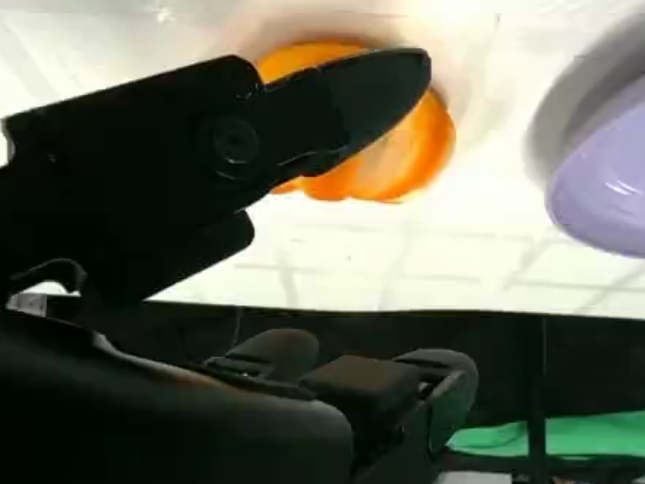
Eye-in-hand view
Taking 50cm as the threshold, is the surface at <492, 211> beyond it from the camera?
no
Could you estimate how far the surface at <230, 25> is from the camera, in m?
0.210
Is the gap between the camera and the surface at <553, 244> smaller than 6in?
no
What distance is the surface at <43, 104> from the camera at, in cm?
26.6
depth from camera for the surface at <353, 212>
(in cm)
35.4
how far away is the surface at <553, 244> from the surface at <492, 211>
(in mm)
71
